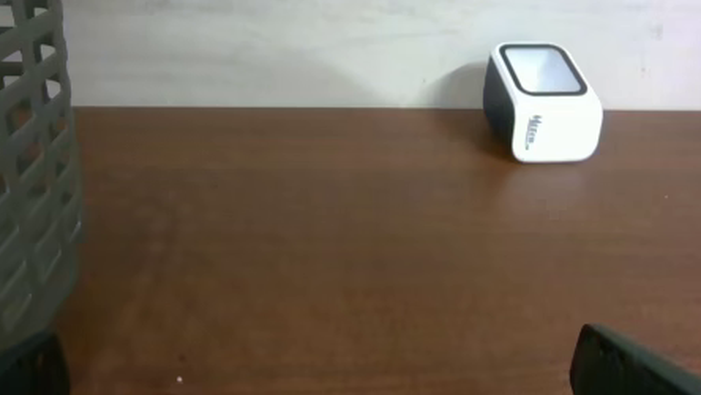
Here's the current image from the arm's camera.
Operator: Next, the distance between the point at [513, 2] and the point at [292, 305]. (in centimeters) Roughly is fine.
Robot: Roughly 44 centimeters
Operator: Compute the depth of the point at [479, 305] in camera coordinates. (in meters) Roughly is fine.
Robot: Roughly 0.35 meters
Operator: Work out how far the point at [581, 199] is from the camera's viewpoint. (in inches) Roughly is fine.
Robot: Roughly 18 inches
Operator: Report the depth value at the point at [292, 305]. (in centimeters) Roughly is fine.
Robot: Roughly 34 centimeters
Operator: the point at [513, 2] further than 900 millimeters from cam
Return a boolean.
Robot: False
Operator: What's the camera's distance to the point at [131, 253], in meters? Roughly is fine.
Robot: Roughly 0.37 meters
